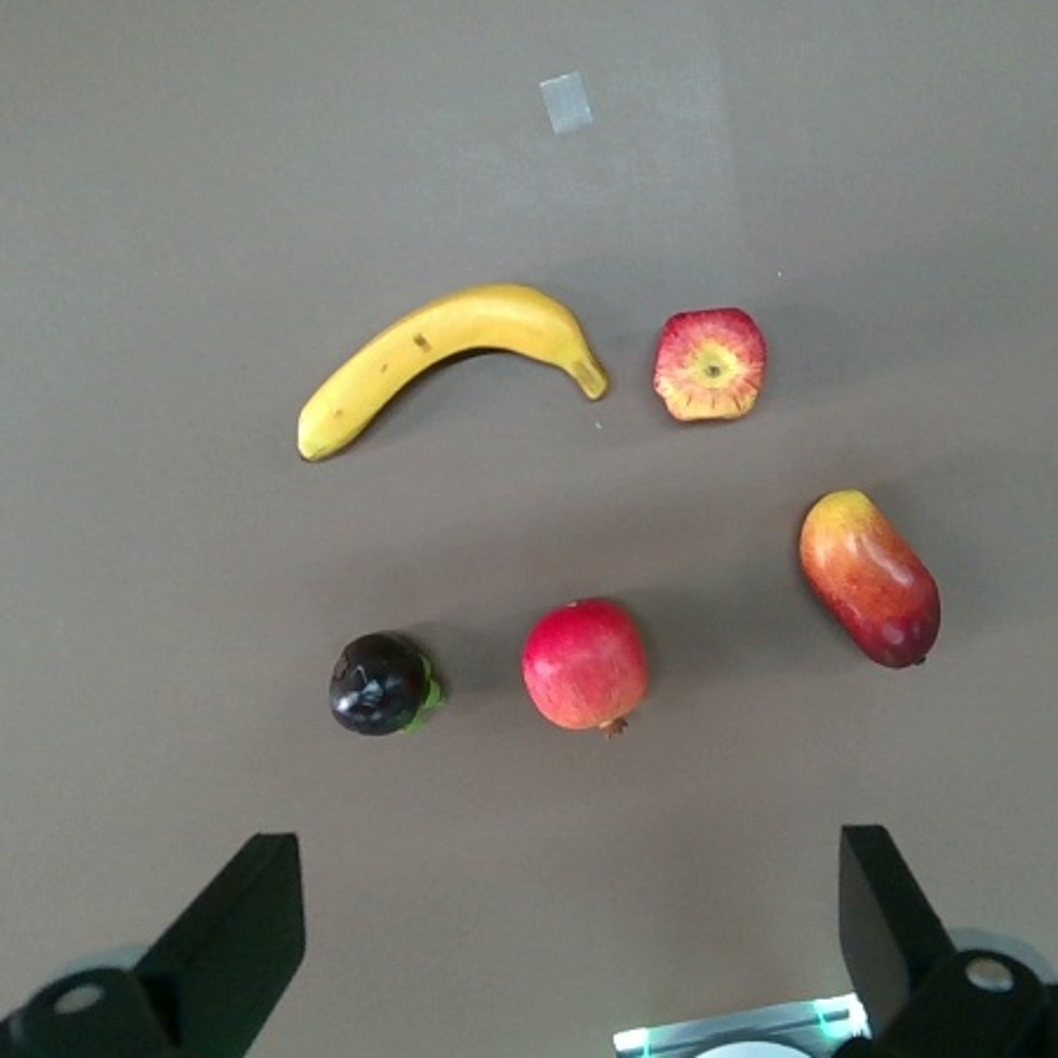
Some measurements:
### If you slide a sheet of paper up over the printed photo from its bottom edge, which of the dark fruit at column 384, row 682 or the banana gets hidden first?
The dark fruit

### If you slide a sheet of paper up over the printed photo from its bottom edge, which of the banana or the dark fruit at column 384, row 682 gets hidden first?
The dark fruit

